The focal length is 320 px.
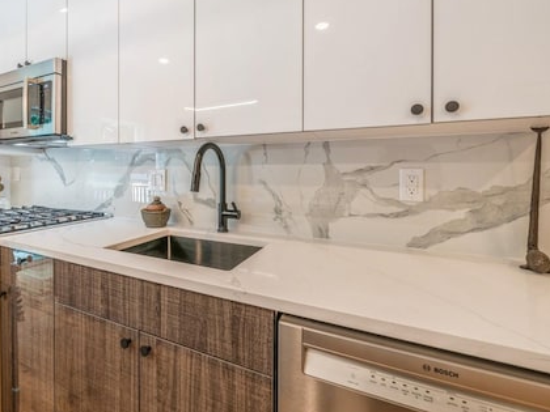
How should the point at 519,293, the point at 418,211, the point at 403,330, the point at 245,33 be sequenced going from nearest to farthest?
the point at 403,330
the point at 519,293
the point at 245,33
the point at 418,211

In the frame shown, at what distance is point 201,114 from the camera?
1177 millimetres

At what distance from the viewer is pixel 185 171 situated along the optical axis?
63.3 inches

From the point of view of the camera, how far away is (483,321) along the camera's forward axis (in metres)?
0.74

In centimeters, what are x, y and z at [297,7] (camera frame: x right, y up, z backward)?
(7, 66, -102)

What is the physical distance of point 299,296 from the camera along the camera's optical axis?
0.79 meters

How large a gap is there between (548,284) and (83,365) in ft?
4.66

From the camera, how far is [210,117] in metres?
1.16

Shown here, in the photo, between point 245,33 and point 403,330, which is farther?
point 245,33

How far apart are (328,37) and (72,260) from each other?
1147 millimetres

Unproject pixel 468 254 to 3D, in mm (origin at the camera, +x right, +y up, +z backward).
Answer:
(644, -155, -1249)

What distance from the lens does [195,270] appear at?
0.93 metres

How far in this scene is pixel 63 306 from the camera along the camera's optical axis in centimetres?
107

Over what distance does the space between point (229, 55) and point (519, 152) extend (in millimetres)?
1020

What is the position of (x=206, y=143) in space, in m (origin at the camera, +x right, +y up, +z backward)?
(-0.31, 0.28, -1.34)

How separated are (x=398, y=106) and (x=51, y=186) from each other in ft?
7.36

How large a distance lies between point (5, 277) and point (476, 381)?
63.0 inches

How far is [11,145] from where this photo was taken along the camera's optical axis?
176cm

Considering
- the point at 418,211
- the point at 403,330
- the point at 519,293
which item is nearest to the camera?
the point at 403,330

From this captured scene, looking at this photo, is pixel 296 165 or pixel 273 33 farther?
pixel 296 165

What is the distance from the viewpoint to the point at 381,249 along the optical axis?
129 cm

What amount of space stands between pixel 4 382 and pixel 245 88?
1638mm
